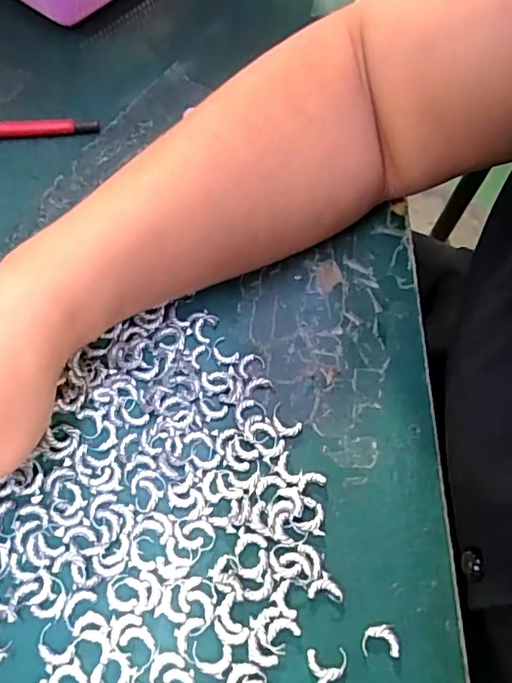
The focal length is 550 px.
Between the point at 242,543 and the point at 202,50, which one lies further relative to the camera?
the point at 202,50

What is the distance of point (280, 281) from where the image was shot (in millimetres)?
297

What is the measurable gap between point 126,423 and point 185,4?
31.9 centimetres

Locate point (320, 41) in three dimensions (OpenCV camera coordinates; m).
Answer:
(0.030, -0.139, 0.259)

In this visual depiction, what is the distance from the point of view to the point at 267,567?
0.751ft

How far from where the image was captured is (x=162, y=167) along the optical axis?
24.1cm

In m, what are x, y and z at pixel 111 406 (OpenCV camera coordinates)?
(-0.067, 0.031, 0.253)

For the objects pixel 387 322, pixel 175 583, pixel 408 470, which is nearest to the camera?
pixel 175 583

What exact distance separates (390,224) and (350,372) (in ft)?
0.324

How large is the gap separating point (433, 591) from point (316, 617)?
5.0cm

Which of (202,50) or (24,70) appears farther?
(202,50)

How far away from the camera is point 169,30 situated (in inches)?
15.14

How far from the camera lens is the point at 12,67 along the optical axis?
1.150 ft

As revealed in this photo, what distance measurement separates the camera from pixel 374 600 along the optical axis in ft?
0.748

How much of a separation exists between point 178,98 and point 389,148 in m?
0.154

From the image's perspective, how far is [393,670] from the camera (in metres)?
0.218

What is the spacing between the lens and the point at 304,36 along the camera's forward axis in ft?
0.873

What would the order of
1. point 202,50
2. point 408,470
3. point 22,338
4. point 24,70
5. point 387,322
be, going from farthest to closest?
point 202,50 > point 24,70 > point 387,322 > point 408,470 > point 22,338

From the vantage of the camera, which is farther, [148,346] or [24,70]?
[24,70]

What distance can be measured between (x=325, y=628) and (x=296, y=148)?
204 mm

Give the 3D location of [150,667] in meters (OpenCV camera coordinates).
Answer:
(-0.040, 0.125, 0.209)

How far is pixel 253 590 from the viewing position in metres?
0.225

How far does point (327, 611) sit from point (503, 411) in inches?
4.14
